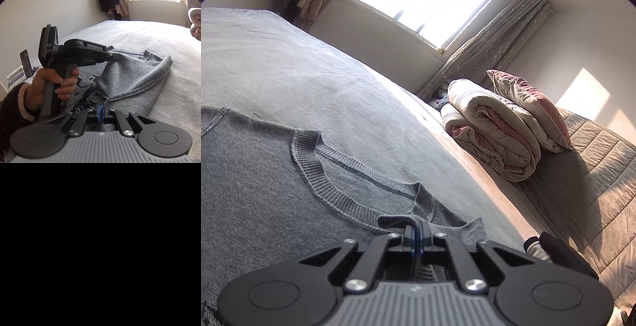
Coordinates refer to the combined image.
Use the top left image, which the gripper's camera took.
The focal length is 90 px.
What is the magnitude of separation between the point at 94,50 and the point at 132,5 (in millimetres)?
2465

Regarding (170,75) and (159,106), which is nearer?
(159,106)

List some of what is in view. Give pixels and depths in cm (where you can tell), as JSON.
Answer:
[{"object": "bed", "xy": [144, 35], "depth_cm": 45.5}, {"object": "window wall", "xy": [150, 11]}, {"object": "grey knitted sweater", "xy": [131, 75], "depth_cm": 21.0}]

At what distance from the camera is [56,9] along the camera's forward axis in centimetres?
120.0

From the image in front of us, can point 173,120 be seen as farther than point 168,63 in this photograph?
No

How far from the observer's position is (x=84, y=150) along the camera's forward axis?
3.9 centimetres

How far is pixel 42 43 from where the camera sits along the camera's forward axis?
137 millimetres

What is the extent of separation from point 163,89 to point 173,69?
0.089 metres

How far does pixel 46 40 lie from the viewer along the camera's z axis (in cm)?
14.1

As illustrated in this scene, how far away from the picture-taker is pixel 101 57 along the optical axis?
0.203m

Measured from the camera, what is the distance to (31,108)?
0.173m

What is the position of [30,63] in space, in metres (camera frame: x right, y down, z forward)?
(-0.403, -0.111, 0.410)

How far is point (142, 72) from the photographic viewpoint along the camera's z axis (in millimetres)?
207

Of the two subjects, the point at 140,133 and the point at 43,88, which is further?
the point at 43,88

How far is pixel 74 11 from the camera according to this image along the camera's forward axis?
1470 mm

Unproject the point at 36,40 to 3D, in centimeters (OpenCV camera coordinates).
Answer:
(-113.6, -76.6, 123.1)

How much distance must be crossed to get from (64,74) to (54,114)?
84 mm

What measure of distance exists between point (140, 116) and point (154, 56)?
0.790 ft
